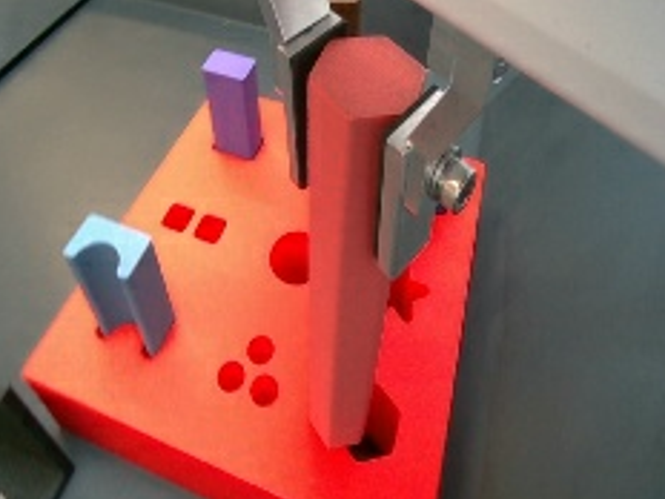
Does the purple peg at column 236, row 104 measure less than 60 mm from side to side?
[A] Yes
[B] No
A
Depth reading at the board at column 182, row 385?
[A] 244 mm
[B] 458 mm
A
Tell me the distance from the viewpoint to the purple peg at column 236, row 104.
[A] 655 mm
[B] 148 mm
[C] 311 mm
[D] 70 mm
C
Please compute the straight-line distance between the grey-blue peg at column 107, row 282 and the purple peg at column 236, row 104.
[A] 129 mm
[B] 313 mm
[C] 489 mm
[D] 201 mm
A
